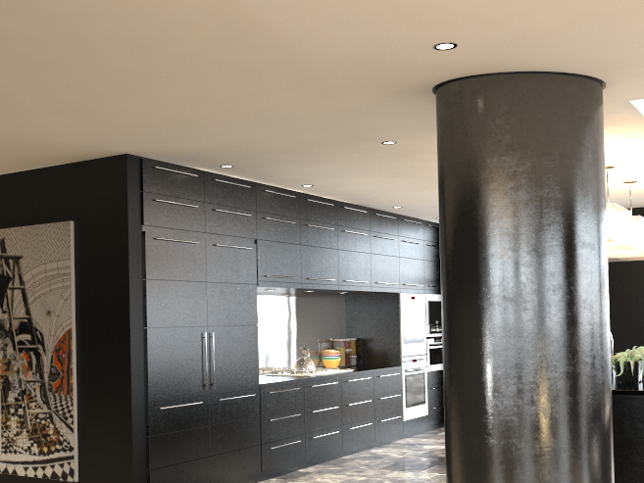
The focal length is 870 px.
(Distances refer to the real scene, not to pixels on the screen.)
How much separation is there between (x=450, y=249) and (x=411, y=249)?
5.65m

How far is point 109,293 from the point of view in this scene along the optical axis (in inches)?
234

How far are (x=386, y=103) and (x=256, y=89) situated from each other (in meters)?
0.79

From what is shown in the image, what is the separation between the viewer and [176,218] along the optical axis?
20.8 feet

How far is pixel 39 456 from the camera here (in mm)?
6143

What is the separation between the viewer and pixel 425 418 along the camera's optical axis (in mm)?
10131

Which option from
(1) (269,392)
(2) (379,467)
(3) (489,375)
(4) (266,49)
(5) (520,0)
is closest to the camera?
(5) (520,0)

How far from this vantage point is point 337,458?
8247mm

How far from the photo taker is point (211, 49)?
3812 millimetres

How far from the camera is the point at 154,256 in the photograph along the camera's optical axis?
6.08m

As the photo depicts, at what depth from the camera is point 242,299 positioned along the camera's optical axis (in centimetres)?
701

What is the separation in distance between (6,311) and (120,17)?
3.71m

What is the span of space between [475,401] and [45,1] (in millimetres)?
2659

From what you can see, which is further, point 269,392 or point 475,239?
point 269,392

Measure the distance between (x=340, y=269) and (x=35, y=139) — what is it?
3791 millimetres

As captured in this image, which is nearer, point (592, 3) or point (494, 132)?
point (592, 3)

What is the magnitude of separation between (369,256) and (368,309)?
3.31ft

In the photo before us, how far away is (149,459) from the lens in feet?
19.3

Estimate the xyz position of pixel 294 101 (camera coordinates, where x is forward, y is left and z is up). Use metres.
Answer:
(4.75, 0.15, 0.75)

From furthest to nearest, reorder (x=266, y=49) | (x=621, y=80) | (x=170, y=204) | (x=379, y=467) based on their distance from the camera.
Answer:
(x=379, y=467)
(x=170, y=204)
(x=621, y=80)
(x=266, y=49)

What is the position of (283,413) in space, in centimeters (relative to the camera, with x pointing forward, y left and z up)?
(743, 33, -150)

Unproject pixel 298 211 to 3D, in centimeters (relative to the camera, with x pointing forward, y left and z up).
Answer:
(789, 22, 27)
